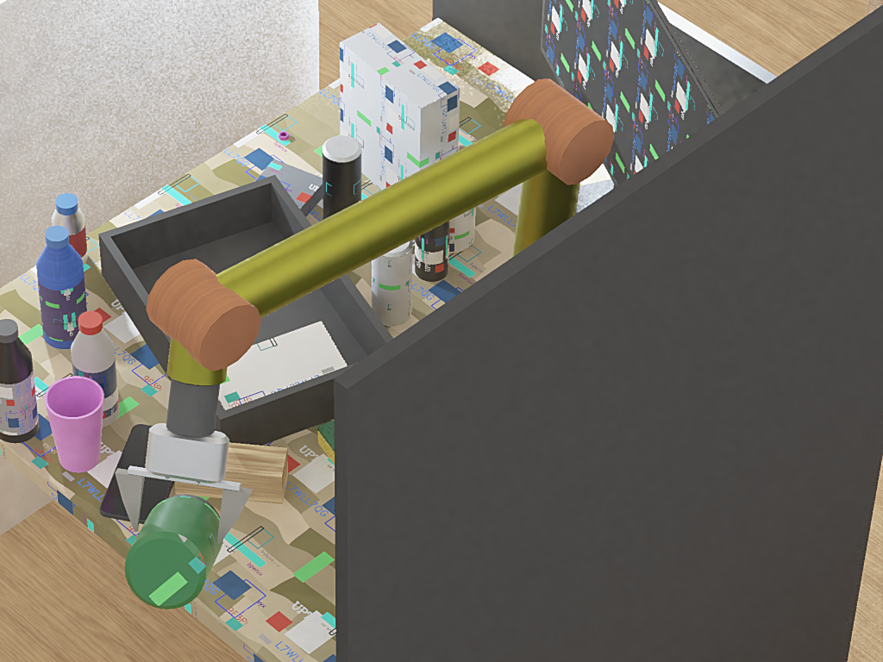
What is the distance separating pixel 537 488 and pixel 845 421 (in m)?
0.704

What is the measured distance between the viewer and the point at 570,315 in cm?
358.7

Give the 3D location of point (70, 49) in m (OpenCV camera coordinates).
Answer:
(-0.531, -0.402, 4.559)

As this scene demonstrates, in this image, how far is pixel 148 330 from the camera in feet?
13.664

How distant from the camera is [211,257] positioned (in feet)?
14.141

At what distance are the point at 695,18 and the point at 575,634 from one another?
2.223 meters

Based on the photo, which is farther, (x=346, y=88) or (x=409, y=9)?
(x=409, y=9)

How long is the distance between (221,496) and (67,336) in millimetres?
336

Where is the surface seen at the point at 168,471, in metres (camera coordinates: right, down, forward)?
(-0.299, 0.155, 3.497)

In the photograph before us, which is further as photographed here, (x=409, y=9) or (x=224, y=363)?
(x=409, y=9)

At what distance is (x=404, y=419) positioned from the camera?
344.0cm

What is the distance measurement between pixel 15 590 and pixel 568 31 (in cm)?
134.1

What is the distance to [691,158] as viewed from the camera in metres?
3.597

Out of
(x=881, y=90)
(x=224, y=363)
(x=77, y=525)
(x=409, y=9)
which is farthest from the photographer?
(x=409, y=9)

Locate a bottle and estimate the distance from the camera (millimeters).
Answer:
(60, 289), 4108 millimeters

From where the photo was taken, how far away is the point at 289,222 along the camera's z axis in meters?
4.296

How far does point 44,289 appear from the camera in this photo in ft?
13.509

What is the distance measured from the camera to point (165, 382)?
163.27 inches

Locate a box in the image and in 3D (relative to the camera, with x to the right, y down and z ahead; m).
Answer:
(395, 106), at (-0.062, -0.301, 4.277)
